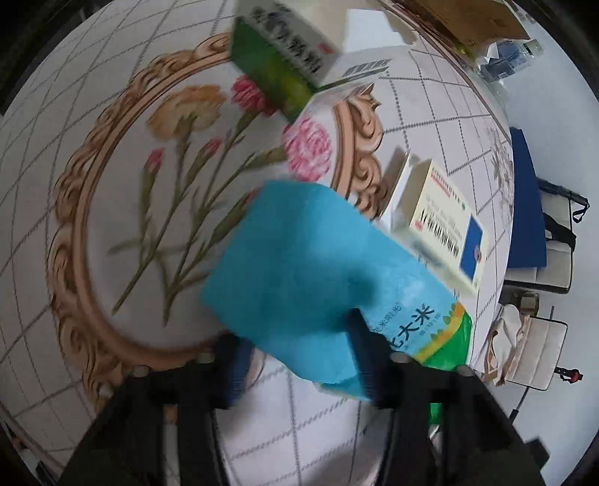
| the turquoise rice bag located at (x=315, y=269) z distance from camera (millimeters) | 108 |
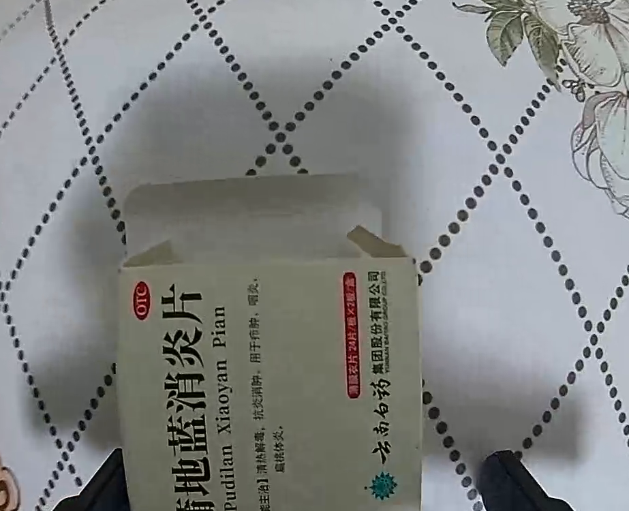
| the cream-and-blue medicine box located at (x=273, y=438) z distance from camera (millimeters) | 72 |
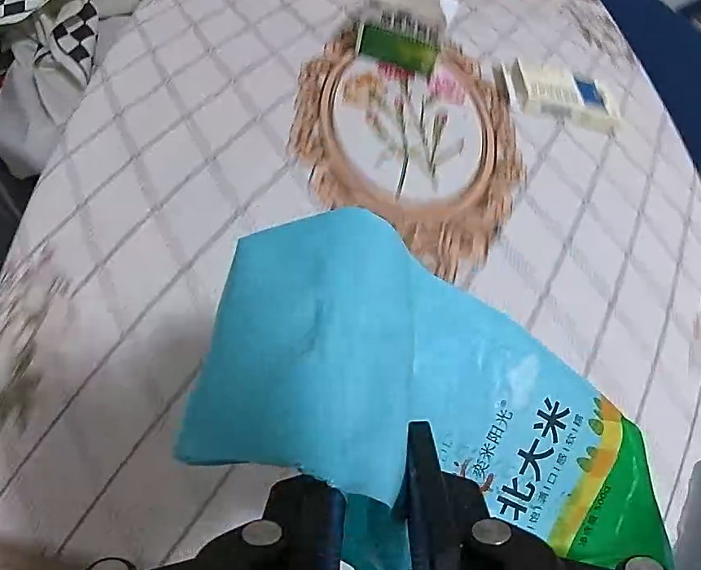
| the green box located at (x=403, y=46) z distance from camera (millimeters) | 508 |
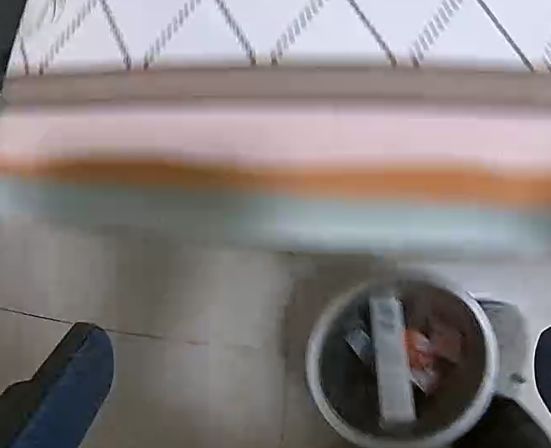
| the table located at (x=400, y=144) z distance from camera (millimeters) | 217 |
